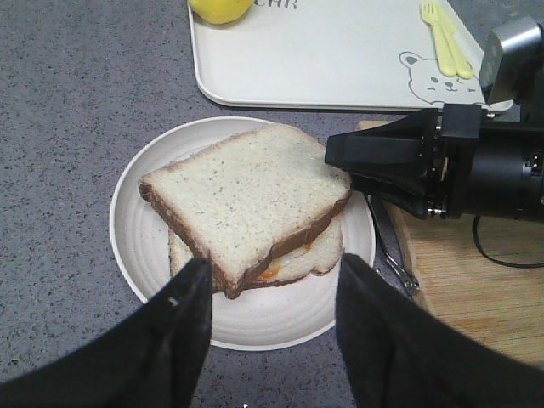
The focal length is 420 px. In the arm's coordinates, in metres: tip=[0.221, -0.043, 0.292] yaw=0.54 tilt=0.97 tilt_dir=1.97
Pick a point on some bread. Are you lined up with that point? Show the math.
Bread: pixel (256, 195)
Where the gripper would land if lowered vertically: (202, 398)
Offset right in the picture ≈ 0.021 m
Offset up in the picture ≈ 0.130 m
Picture right, in the arm's axes = (cos(yaw), sin(yaw)) = (cos(0.54), sin(0.54)) = (0.858, 0.514)
Picture up, in the arm's axes = (-sin(yaw), cos(yaw)) = (-0.514, 0.858)
Move = offset right × picture right + offset up × picture up = 0.021 × (0.858, 0.514) + 0.130 × (-0.514, 0.858) = (-0.049, 0.122) m
Target = tip + move = (0.221, -0.043) + (-0.049, 0.122) = (0.172, 0.079) m
Length of the move = √((-0.049)² + 0.122²) = 0.131 m
Lined up (within 0.02 m)? 0.131 ≥ 0.02, so no
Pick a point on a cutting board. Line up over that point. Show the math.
Cutting board: pixel (491, 302)
Where the gripper would land if lowered vertically: (202, 398)
Offset right in the picture ≈ 0.213 m
Offset up in the picture ≈ 0.075 m
Picture right, in the arm's axes = (cos(yaw), sin(yaw)) = (cos(0.54), sin(0.54)) = (0.858, 0.514)
Picture up, in the arm's axes = (-sin(yaw), cos(yaw)) = (-0.514, 0.858)
Move = offset right × picture right + offset up × picture up = 0.213 × (0.858, 0.514) + 0.075 × (-0.514, 0.858) = (0.144, 0.174) m
Target = tip + move = (0.221, -0.043) + (0.144, 0.174) = (0.365, 0.131) m
Length of the move = √(0.144² + 0.174²) = 0.226 m
Lined up already (within 0.02 m)? 0.226 ≥ 0.02, so no
